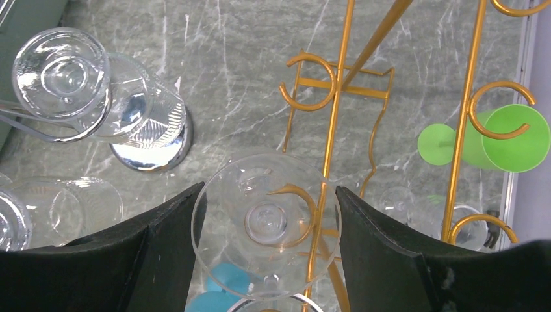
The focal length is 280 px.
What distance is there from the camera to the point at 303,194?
152 millimetres

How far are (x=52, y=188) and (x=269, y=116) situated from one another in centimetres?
34.9

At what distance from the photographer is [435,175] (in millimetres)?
502

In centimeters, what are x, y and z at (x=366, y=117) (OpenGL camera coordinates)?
(15.3, 6.5, -50.3)

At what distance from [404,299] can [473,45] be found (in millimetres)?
169

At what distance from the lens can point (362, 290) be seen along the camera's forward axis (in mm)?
94

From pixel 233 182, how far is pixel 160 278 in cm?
6.5

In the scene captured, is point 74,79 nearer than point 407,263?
No

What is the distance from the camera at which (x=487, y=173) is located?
50.2cm

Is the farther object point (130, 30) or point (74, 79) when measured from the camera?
point (130, 30)

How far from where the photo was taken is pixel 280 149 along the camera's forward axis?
0.502 meters

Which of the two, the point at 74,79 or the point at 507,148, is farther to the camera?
the point at 507,148

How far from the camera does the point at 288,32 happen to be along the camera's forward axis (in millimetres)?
504

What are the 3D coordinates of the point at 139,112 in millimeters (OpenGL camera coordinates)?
(-103, 31, -204)

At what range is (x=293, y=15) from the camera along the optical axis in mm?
504

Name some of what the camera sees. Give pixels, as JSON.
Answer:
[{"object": "wine glass rack", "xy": [331, 130]}]

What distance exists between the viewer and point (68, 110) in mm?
165
